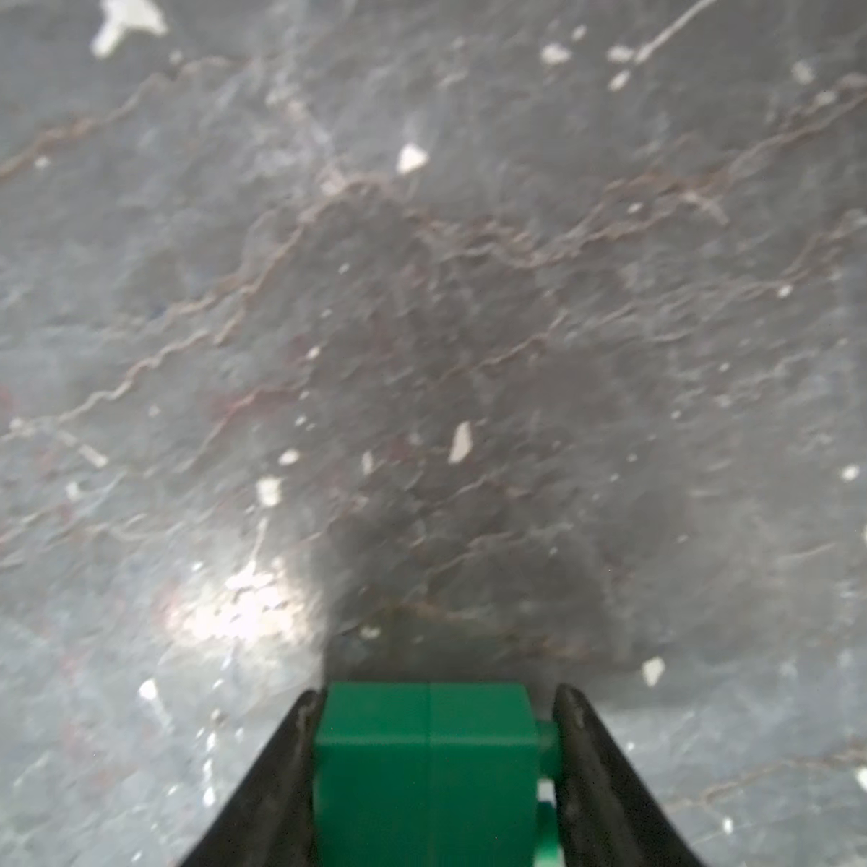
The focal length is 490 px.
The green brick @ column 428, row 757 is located 1.6 centimeters from the end effector's fingertips.
